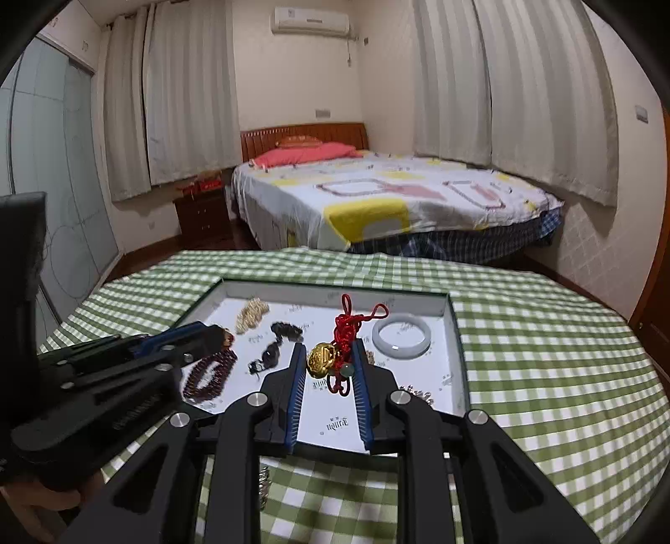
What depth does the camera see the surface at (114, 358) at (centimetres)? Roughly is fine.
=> 12 cm
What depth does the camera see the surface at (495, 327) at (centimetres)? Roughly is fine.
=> 28 cm
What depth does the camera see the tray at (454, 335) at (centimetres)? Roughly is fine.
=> 25 cm
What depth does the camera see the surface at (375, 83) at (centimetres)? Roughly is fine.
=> 206 cm
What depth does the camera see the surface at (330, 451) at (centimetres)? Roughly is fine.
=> 15 cm
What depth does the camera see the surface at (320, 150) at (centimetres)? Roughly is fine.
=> 201 cm
